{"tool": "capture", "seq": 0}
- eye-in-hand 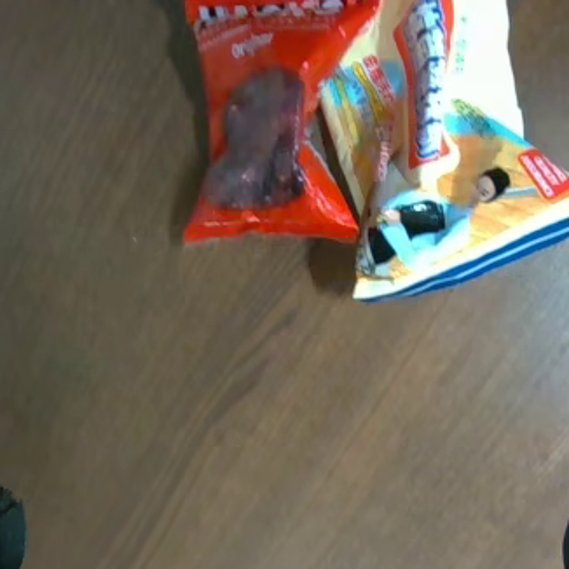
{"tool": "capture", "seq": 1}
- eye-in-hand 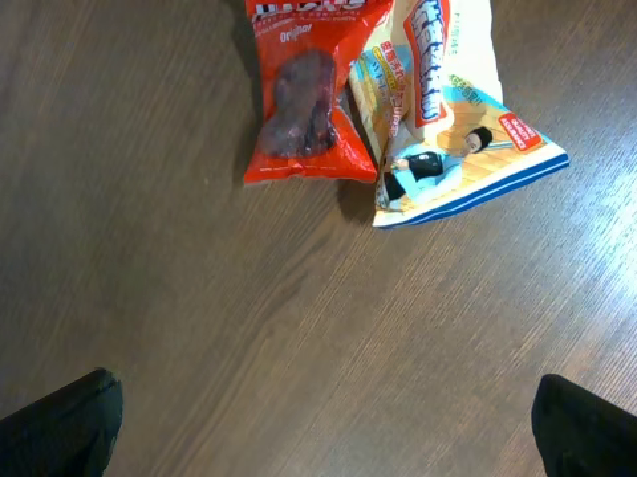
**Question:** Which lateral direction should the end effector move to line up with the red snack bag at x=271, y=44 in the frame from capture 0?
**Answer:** left

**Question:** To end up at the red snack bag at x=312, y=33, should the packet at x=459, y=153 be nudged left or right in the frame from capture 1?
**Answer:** left

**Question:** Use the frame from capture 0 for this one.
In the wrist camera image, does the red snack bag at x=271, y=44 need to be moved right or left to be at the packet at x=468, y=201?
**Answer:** right

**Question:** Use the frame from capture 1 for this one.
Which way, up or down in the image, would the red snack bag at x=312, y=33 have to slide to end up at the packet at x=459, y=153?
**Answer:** down

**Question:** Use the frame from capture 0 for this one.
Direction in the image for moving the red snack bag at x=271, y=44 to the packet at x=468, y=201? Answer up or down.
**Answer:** down

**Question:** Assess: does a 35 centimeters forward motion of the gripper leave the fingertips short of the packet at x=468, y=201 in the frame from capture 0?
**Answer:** no

